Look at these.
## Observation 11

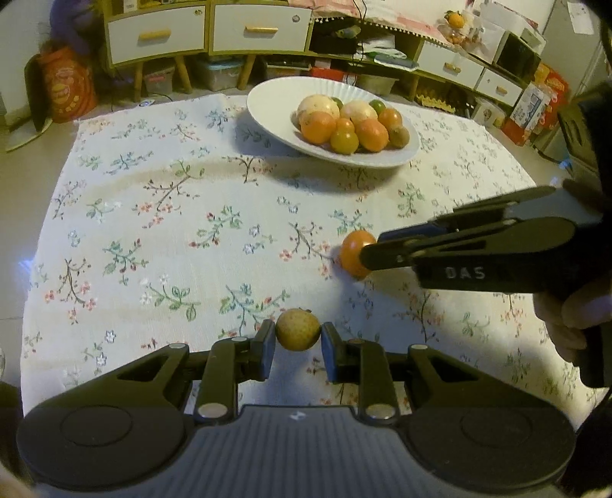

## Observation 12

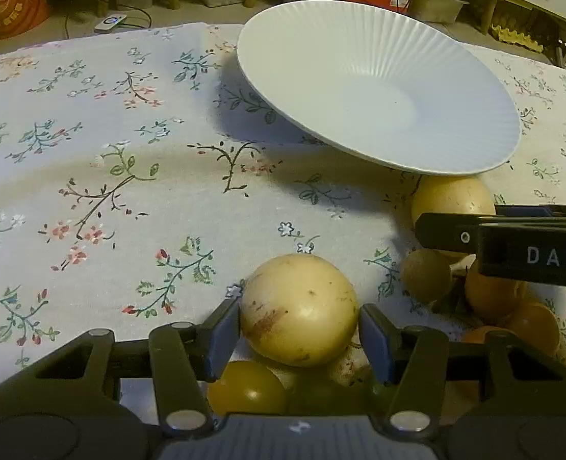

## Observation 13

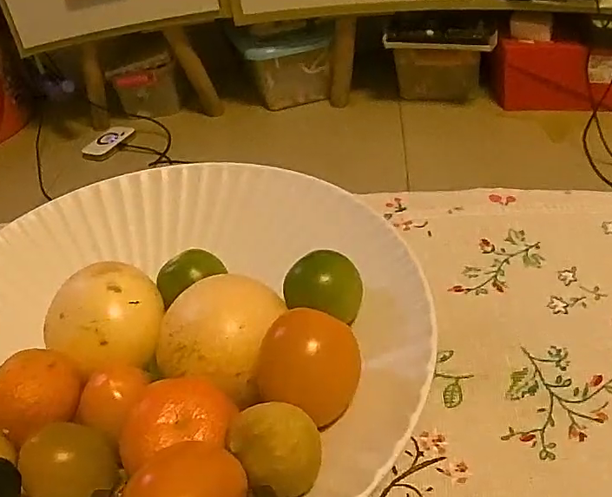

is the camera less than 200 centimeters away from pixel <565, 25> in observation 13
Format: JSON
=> {"value": true}
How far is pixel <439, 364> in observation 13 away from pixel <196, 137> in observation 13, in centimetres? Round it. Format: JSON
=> {"value_cm": 93}
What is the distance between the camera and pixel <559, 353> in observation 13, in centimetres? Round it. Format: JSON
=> {"value_cm": 24}
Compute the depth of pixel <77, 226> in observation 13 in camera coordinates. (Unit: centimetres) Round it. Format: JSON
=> {"value_cm": 29}
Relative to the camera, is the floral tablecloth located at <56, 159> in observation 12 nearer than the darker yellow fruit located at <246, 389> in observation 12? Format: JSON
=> {"value": false}
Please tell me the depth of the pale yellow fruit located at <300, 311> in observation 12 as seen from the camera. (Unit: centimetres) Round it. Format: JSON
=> {"value_cm": 14}
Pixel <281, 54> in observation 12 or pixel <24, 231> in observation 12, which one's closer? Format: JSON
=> {"value": "pixel <24, 231> in observation 12"}
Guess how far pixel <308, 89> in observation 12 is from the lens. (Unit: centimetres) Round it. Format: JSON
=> {"value_cm": 26}
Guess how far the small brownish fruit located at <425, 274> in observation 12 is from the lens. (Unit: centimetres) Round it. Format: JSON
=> {"value_cm": 18}
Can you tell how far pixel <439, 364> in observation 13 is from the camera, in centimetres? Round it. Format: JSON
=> {"value_cm": 24}
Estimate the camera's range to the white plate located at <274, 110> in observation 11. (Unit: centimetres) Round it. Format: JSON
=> {"value_cm": 31}
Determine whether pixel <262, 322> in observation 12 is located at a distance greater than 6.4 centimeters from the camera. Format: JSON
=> {"value": true}
